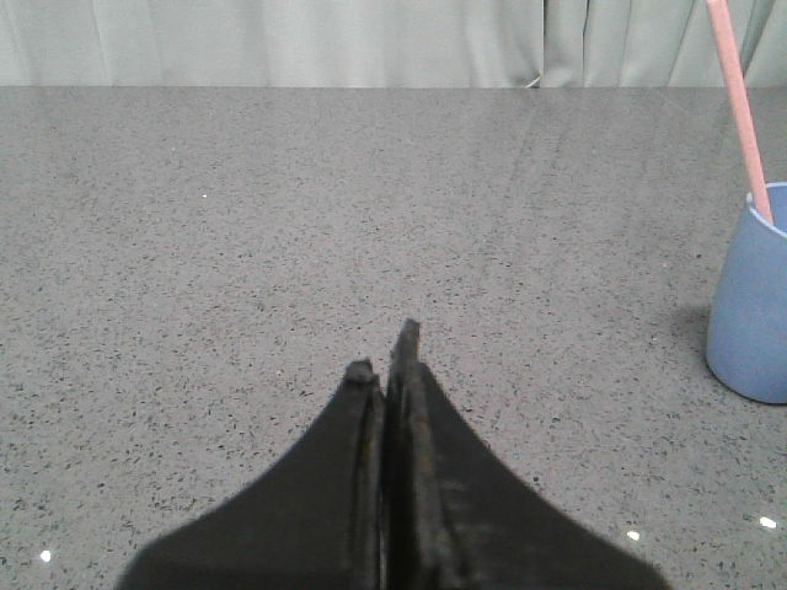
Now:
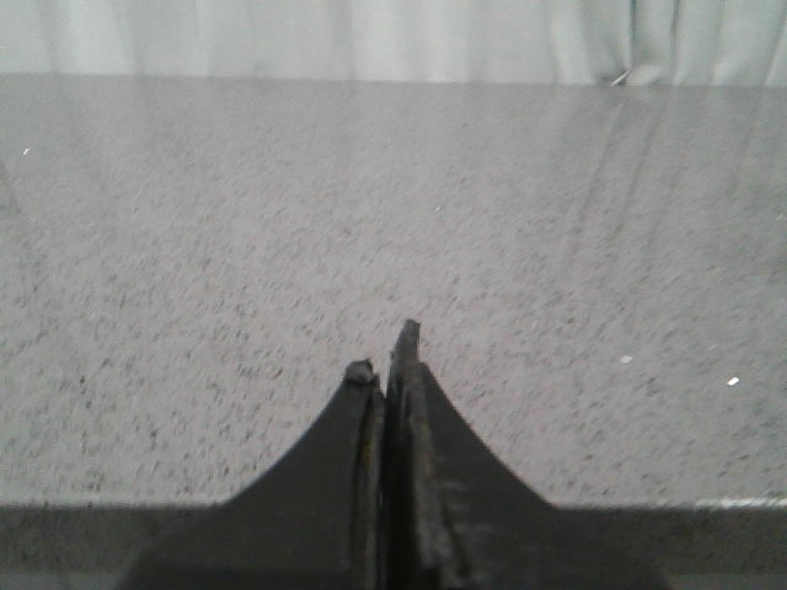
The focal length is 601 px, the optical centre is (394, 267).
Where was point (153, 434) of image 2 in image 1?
[75, 587]
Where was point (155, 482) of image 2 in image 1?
out of view
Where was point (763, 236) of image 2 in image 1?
[651, 288]
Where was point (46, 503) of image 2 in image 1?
out of view
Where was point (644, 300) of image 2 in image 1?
[541, 376]
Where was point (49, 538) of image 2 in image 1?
out of view
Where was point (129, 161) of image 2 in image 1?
[31, 216]
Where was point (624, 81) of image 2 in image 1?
[538, 84]
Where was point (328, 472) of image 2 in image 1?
on the gripper
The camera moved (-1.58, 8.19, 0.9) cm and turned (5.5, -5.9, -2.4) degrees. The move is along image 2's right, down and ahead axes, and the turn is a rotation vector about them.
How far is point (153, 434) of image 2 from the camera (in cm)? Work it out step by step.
In image 1: (75, 587)
Lens distortion: small
Without the rotation = (75, 587) rotated by (-5.5, 5.9, 2.4) degrees = (121, 634)
Disparity in y = 634 - 434 = 200 px
Pixels from centre = 634 - 267 = 367 px
Depth = (focal length * move down - pixels from centre * move ahead) / disparity = (601 * 8.19 - 367 * 0.9) / 200 = (4922.19 - 330.3) / 200 = 4591.89 / 200 = 23.0 cm
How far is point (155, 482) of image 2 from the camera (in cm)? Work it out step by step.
In image 1: out of view, so can't triangulate
Depth ≈ 21.1 cm
